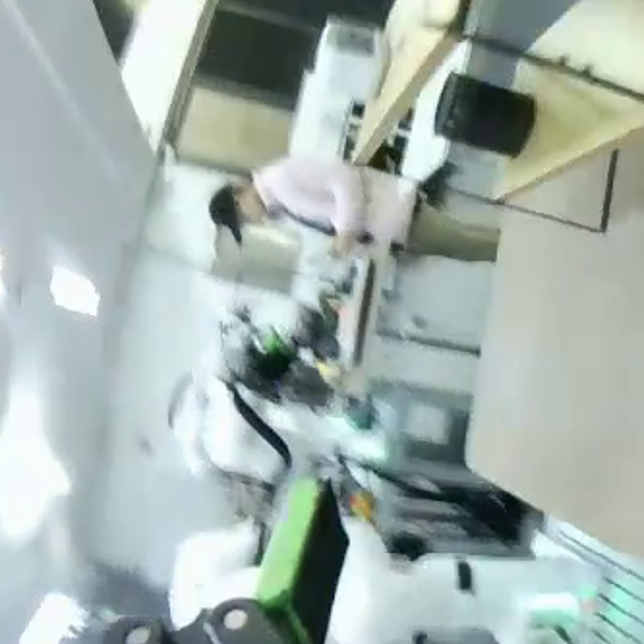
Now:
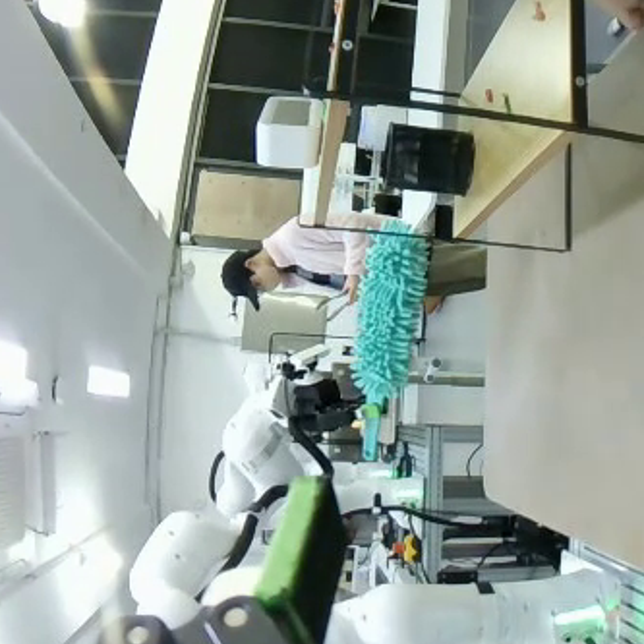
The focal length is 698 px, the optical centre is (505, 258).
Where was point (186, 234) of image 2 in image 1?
[172, 150]
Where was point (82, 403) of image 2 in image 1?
[45, 311]
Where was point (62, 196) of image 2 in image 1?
[56, 98]
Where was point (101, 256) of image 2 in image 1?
[85, 164]
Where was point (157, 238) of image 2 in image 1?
[143, 151]
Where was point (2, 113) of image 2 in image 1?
[10, 5]
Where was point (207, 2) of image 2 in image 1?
out of view
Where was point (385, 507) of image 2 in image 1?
[343, 458]
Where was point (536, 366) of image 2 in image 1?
[547, 344]
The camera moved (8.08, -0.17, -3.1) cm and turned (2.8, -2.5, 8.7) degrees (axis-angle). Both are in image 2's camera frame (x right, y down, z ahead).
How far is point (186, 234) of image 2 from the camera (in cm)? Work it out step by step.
Match in image 1: (172, 150)
Lens distortion: too large to triangulate
Depth by eye ≈ 564.9 cm
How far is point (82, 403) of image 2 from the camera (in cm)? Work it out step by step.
Match in image 1: (45, 311)
Lens distortion: too large to triangulate
Depth by eye ≈ 357.4 cm
